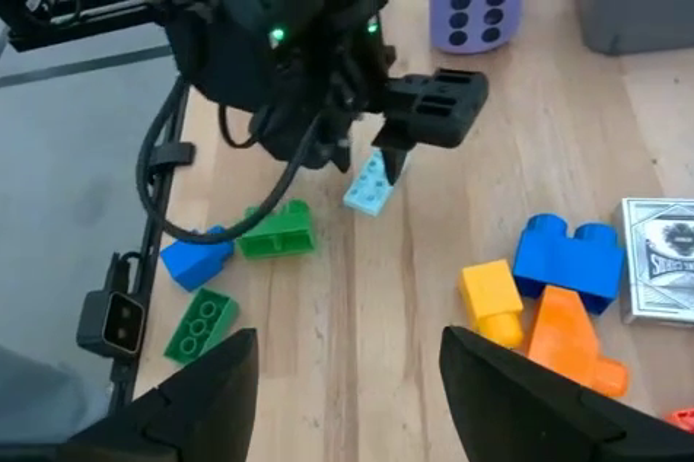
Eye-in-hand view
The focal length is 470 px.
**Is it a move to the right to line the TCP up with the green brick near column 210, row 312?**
No

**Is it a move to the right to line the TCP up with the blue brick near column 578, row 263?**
Yes

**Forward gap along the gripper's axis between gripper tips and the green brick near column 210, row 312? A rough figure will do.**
Roughly 25 centimeters

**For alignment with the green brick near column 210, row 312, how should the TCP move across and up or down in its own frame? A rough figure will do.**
Left by 9 centimeters / down by 12 centimeters

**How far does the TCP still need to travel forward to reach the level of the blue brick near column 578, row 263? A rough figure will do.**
Roughly 20 centimeters

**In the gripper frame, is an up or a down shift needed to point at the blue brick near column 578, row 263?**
Down

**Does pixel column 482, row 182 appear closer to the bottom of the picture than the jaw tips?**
No

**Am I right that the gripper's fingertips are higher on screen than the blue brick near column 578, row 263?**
No

